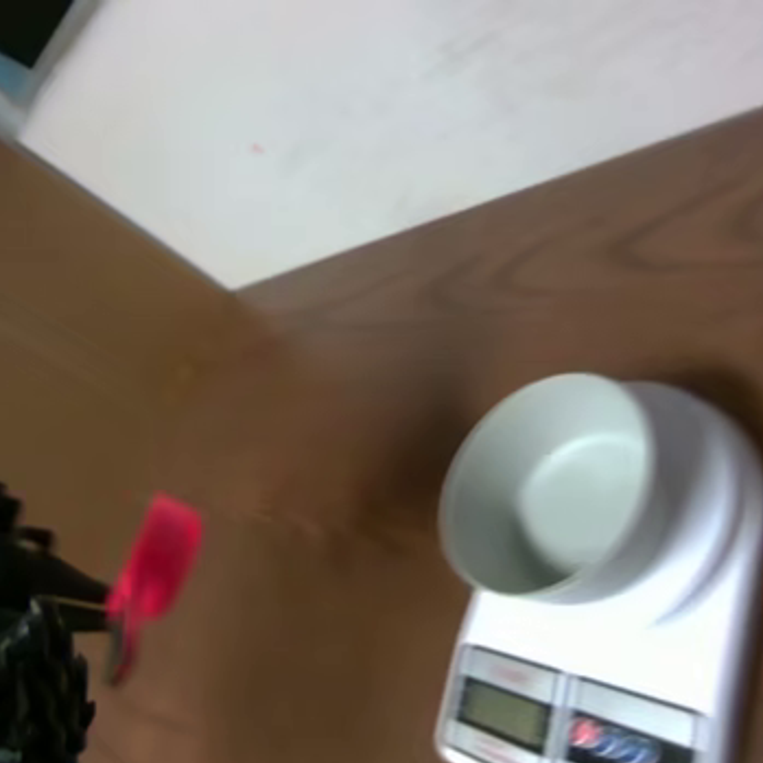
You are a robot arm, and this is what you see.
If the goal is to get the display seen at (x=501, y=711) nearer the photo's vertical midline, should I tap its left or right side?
Right.

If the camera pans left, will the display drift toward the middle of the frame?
No.

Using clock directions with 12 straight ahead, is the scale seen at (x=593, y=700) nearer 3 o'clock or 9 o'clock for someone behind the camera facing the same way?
3 o'clock.

